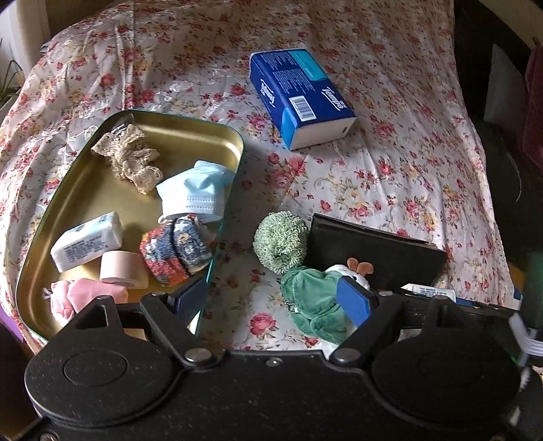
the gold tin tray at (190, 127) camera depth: 0.305 m
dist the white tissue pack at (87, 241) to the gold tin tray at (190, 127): 0.195 m
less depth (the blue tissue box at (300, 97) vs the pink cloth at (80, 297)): the pink cloth
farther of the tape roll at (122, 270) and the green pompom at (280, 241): the green pompom
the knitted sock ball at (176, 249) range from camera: 0.206 m
